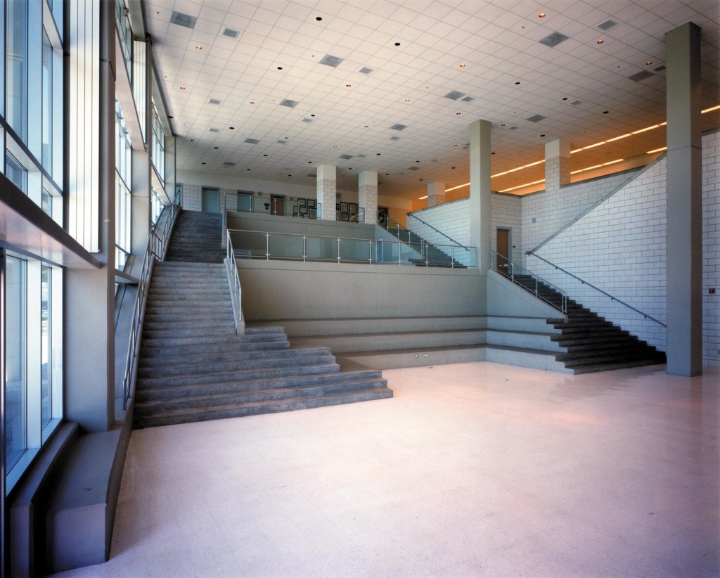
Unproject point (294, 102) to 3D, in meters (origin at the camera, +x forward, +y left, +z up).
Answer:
(14.23, 2.12, 6.02)

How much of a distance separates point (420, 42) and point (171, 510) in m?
10.9

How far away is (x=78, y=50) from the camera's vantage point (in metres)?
4.57

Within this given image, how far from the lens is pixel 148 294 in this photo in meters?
9.20

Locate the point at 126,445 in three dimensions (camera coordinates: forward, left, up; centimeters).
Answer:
(503, 267, -178)

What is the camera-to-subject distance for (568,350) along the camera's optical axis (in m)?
11.0

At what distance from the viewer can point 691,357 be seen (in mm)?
9586

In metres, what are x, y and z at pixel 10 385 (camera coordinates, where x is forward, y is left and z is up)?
(3.29, 2.61, -0.72)

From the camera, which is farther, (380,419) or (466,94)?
(466,94)

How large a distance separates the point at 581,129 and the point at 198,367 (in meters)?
15.5

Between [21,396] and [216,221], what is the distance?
15.6 meters

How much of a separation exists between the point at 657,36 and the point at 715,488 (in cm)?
1050

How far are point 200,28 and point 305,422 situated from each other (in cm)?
927

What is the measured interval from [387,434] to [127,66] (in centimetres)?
841

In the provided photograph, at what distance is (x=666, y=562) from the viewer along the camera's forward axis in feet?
9.46

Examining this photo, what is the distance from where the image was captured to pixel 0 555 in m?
2.50

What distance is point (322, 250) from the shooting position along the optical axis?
42.0 feet

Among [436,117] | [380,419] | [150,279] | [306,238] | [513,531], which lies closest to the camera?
[513,531]

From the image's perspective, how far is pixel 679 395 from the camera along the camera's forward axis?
7.86m

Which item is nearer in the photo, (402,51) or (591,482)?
(591,482)

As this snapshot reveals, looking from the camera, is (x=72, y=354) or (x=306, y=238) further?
(x=306, y=238)

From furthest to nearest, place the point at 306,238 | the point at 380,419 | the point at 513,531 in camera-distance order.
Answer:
the point at 306,238 > the point at 380,419 > the point at 513,531

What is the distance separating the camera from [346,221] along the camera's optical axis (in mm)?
21531
